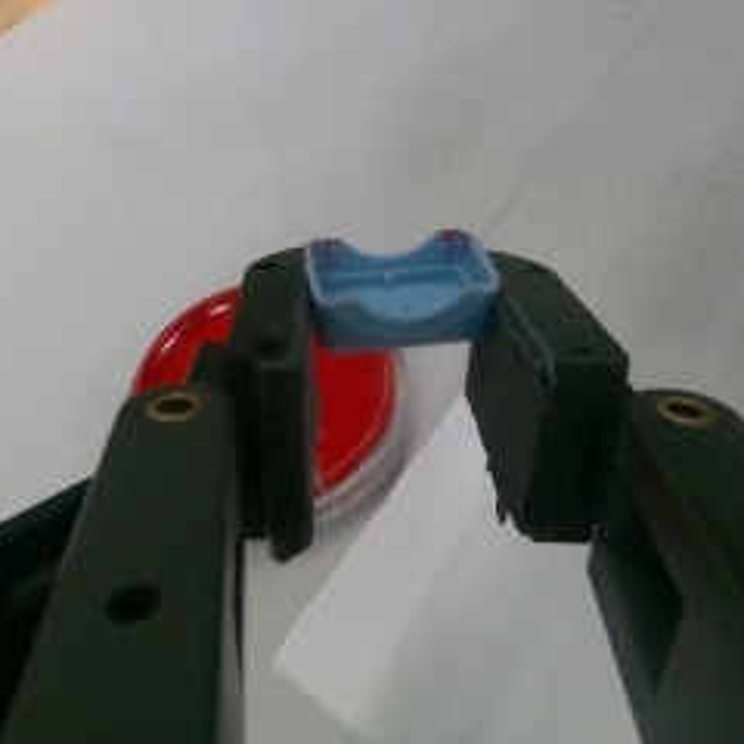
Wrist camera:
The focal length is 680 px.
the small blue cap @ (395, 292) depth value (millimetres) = 85
